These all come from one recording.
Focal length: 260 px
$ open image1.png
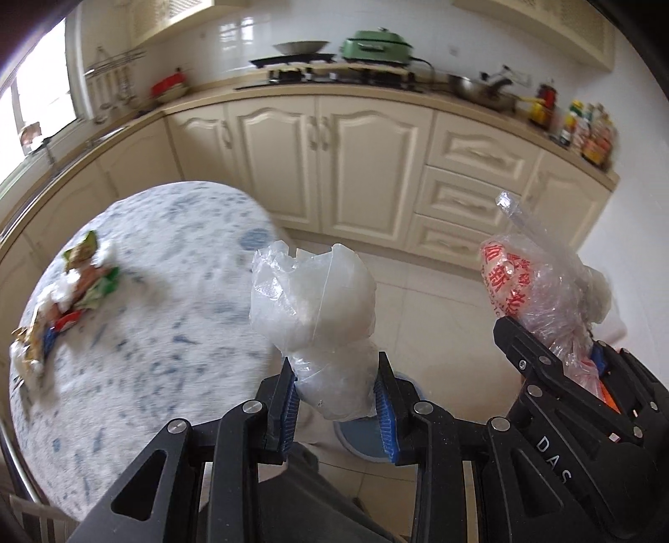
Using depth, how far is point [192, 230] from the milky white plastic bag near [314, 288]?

32.3 cm

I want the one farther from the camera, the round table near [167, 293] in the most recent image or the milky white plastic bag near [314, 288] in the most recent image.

The round table

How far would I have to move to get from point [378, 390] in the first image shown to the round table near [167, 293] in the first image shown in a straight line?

27.4 cm

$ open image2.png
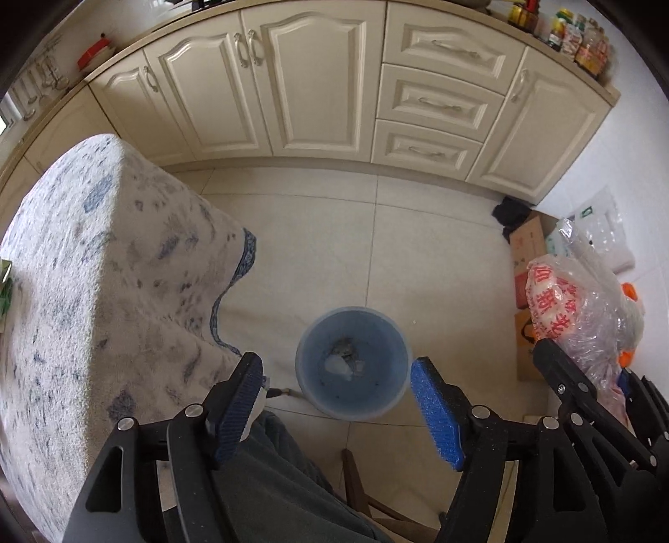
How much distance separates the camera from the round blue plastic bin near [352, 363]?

74.7 cm

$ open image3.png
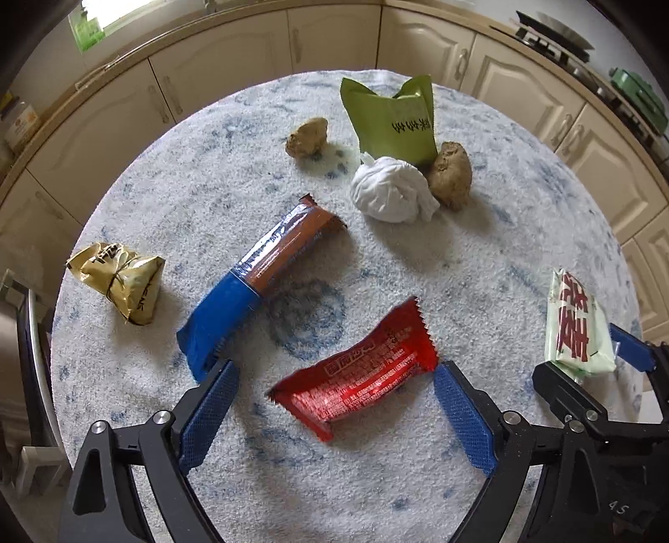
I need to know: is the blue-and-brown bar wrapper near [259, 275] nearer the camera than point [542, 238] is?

Yes

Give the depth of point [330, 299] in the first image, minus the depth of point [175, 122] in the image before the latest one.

-66.7 cm

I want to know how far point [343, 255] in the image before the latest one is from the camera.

89.3 cm

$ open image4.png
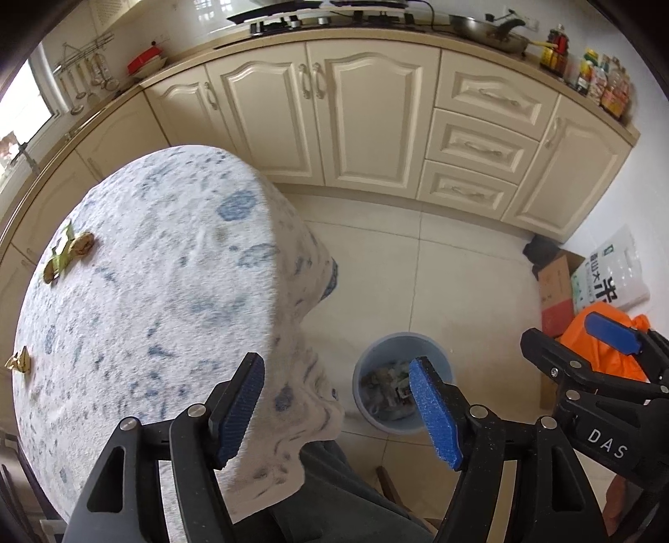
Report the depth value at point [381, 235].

106.7 cm

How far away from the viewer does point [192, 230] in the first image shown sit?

32.8 cm

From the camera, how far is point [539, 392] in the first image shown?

7.0 cm

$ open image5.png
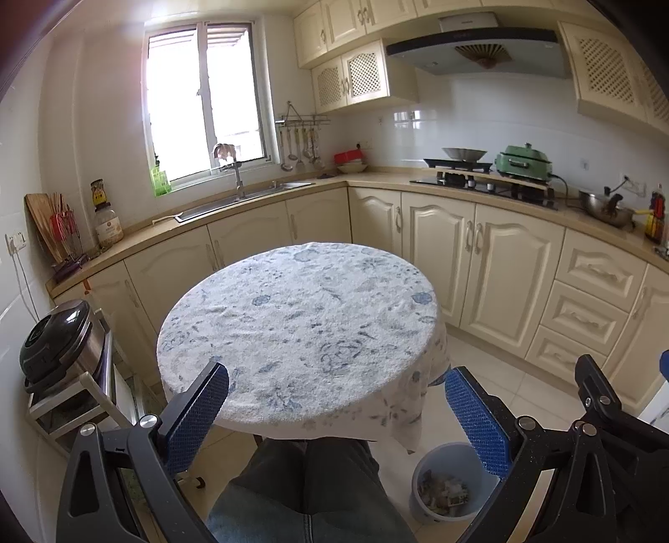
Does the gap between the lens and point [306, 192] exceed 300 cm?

No

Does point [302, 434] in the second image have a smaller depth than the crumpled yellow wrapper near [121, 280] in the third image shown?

No

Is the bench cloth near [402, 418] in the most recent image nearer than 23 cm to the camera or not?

No

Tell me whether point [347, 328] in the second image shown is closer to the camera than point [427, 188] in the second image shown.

Yes

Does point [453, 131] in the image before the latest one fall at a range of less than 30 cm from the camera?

No

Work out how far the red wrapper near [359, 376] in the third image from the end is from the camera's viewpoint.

10.6 cm

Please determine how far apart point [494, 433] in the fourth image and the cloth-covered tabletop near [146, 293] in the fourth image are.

25.1 cm

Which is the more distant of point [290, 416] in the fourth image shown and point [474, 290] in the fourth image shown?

Point [474, 290] in the fourth image shown

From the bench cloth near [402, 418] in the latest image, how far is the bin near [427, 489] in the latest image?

56.1 cm

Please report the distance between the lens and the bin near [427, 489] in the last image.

63.5 cm

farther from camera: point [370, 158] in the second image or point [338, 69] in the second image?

Point [370, 158] in the second image

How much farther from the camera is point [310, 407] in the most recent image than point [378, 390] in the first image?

20.2 cm

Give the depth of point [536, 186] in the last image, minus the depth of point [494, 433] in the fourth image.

71.4 cm

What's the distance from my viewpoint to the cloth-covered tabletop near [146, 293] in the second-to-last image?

18.6 cm

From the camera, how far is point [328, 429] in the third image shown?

10.2 cm

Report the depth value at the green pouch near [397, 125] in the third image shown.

13.1 cm

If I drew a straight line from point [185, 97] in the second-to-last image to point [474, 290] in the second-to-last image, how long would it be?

144.6 cm

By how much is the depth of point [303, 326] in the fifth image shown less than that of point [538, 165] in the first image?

21.1 cm

